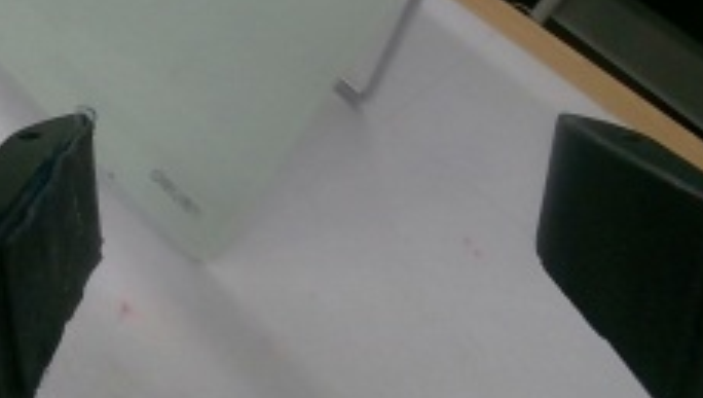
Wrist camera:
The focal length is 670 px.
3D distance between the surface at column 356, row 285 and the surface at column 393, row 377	34 mm
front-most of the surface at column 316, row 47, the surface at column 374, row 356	The surface at column 316, row 47
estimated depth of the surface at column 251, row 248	229 mm
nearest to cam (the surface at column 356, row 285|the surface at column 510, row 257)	The surface at column 356, row 285
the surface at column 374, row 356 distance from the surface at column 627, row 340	140 mm
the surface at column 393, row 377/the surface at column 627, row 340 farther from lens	The surface at column 393, row 377
